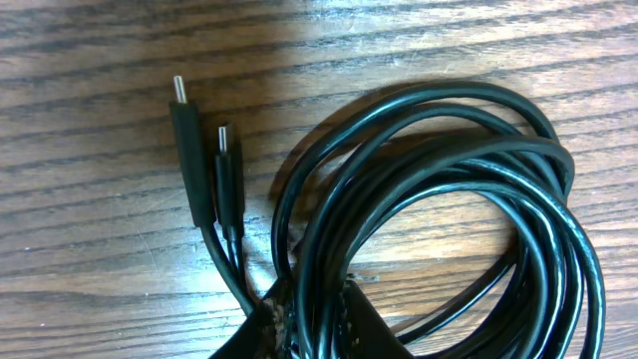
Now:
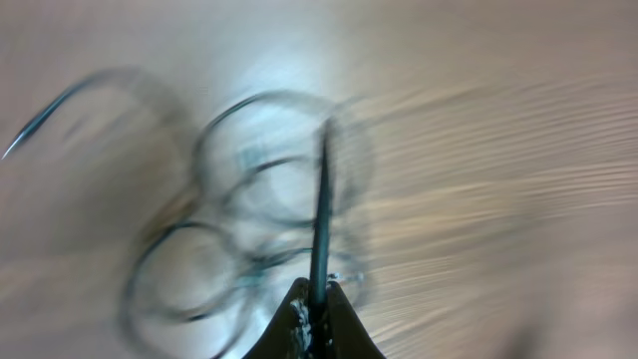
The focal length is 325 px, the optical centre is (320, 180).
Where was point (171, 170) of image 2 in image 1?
out of view
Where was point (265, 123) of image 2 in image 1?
out of view
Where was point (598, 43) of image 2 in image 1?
out of view
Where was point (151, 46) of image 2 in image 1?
out of view
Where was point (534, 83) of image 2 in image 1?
out of view
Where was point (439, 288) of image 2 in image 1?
out of view
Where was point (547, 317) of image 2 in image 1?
out of view
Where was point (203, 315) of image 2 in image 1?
out of view
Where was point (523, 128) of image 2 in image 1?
out of view
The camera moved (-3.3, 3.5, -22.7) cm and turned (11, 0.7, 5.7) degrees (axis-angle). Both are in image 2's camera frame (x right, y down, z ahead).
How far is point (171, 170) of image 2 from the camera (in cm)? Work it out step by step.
Match in image 1: out of view, so can't triangulate
Depth ≈ 29.4 cm
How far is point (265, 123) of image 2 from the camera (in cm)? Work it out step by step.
Match in image 1: out of view, so can't triangulate
Depth ≈ 30.3 cm
